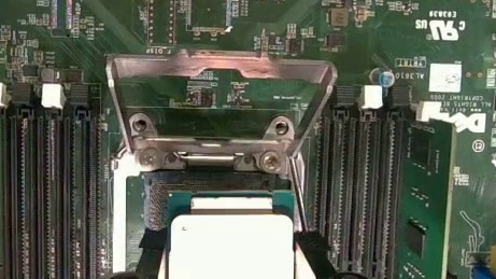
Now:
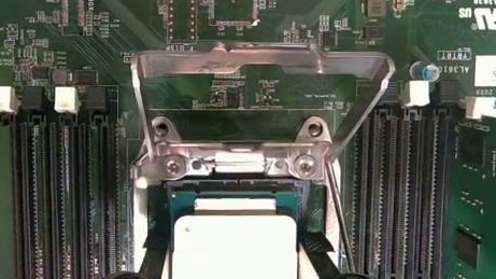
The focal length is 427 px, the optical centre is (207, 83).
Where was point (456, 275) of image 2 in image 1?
[406, 263]
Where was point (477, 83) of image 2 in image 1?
[431, 89]
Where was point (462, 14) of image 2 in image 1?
[418, 25]
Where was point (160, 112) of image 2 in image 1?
[139, 109]
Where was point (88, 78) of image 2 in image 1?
[74, 76]
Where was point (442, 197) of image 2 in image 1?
[396, 193]
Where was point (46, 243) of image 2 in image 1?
[32, 228]
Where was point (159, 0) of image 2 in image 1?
[141, 6]
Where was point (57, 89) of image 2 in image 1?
[44, 86]
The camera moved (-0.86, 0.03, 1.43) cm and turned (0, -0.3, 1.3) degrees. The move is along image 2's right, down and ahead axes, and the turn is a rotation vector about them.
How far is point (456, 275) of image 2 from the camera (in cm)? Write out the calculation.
Match in image 1: (406, 263)
Lens distortion: small
Without the rotation = (406, 263) rotated by (0, 0.3, -1.3) degrees = (413, 259)
Shift in x = 413 − 456 = -43 px
Pixels from centre = 413 − 207 = 206 px
Depth = (focal length × move right − pixels from centre × move ahead) / shift = (427 × (-0.86) − 206 × 1.43) / (-43) = (-367.22 − 294.58) / (-43) = -661.8 / (-43) = 15.4 cm
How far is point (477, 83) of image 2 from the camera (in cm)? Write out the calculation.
Match in image 1: (431, 89)
Lens distortion: small
Without the rotation = (431, 89) rotated by (0, 0.3, -1.3) degrees = (434, 84)
Shift in x = 434 − 477 = -43 px
Pixels from centre = 434 − 207 = 227 px
Depth = (focal length × move right − pixels from centre × move ahead) / shift = (427 × (-0.86) − 227 × 1.43) / (-43) = (-367.22 − 324.61) / (-43) = -691.83 / (-43) = 16.1 cm
